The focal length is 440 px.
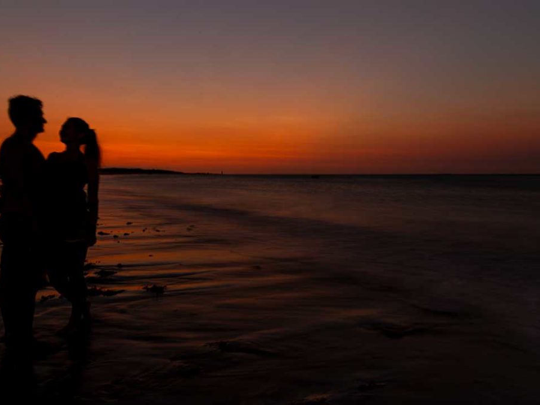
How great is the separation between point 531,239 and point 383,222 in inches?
260

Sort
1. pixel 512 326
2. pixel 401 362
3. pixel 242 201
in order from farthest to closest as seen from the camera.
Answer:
pixel 242 201
pixel 512 326
pixel 401 362

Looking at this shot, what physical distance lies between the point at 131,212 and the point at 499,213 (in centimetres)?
2349

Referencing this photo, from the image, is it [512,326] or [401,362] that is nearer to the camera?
[401,362]

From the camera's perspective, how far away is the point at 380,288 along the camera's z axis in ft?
26.6

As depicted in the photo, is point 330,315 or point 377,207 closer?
point 330,315

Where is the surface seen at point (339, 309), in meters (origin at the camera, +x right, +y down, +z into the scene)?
(1.04, 1.59, 6.56)

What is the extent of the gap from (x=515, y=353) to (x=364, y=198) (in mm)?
41469

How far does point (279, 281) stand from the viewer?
8360 mm

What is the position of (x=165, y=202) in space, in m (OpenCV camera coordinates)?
(-8.04, 0.01, 33.89)

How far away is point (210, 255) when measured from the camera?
1088 centimetres

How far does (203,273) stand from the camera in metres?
8.78

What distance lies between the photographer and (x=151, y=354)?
14.9 ft

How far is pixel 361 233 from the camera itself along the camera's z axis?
17426 millimetres

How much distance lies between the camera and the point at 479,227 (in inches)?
823

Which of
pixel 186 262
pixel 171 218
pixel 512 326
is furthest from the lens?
pixel 171 218

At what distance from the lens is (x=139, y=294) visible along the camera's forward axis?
276 inches

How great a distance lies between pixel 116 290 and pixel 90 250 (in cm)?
432

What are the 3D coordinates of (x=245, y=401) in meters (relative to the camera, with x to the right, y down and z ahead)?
(-0.20, 1.65, 3.65)

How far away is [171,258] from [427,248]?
816cm

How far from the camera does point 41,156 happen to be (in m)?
4.28

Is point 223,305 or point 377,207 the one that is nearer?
point 223,305

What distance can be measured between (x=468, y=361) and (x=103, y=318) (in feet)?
14.4
